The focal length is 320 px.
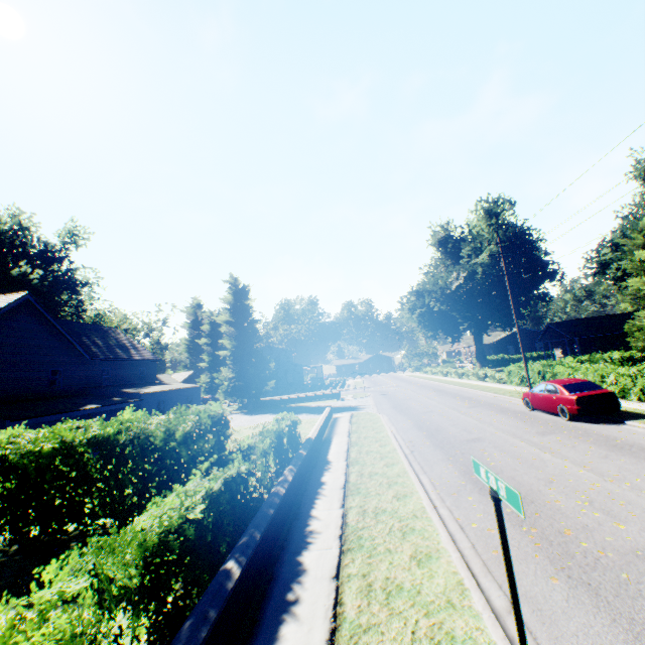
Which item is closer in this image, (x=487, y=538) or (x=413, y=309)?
(x=487, y=538)

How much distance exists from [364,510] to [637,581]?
475 centimetres

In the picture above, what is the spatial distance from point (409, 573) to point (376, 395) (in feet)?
100

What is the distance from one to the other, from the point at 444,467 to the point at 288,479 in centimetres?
515

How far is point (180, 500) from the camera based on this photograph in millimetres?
5078

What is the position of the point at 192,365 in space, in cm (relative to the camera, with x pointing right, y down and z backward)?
(-3150, 1042, -7844)

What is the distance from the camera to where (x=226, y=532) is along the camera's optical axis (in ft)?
19.4

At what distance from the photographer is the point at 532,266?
42.8m

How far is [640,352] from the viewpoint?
87.2 feet

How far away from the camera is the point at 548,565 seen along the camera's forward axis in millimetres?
5191

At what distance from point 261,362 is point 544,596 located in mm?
34734

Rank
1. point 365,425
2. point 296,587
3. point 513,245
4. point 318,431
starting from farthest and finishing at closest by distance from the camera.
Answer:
point 513,245, point 365,425, point 318,431, point 296,587

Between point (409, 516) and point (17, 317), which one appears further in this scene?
point (17, 317)

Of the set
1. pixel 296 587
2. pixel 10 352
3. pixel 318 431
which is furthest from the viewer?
pixel 10 352

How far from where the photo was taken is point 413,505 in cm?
766

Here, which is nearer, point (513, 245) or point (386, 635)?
point (386, 635)

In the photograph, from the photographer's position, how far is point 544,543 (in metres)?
5.77

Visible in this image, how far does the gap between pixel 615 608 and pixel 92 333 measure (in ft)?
128

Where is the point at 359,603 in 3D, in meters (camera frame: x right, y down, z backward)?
(0.54, 4.12, -4.74)

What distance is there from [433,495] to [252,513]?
4.60 metres

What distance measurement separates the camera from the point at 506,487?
8.28 ft

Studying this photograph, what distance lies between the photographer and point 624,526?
5.95 m

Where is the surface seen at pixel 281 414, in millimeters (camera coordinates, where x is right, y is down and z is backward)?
(-1738, 3927, -13734)
